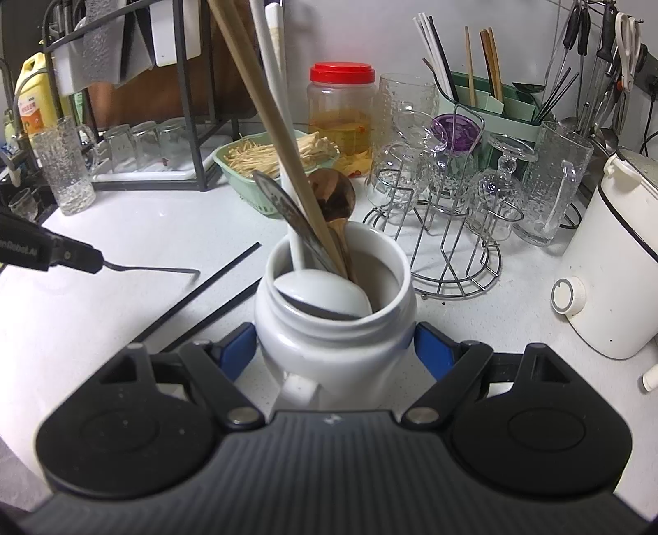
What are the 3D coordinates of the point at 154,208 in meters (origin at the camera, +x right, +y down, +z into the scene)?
(-0.256, -0.063, 0.383)

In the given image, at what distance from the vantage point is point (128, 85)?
389 mm

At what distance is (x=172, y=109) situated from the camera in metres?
0.42

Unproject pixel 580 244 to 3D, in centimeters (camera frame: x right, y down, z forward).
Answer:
(26.5, -0.9, 24.5)

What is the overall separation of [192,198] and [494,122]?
429mm

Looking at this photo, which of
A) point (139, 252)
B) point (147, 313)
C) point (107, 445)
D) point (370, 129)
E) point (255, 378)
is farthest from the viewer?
point (370, 129)

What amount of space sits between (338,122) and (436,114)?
13.6cm

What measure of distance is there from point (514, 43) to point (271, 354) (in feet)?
1.76

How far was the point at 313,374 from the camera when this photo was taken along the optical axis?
0.11 meters

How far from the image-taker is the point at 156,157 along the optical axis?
434 mm

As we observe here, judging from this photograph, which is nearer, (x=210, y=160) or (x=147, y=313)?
(x=147, y=313)

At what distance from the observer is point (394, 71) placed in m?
0.41

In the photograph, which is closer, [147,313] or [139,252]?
[147,313]

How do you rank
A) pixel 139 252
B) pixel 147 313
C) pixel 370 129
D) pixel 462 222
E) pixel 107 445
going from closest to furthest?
pixel 107 445 → pixel 147 313 → pixel 139 252 → pixel 462 222 → pixel 370 129

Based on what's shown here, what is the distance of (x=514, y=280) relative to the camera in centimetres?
30.4

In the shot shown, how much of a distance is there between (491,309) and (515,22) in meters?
0.44

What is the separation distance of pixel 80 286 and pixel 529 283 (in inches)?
20.94

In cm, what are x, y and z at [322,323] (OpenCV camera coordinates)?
(-0.3, 2.4, 10.3)

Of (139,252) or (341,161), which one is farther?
(341,161)

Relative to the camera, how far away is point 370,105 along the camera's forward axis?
0.39m

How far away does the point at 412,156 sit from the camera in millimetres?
297

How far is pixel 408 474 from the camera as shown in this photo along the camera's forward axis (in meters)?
0.04

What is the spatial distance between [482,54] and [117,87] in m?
0.57
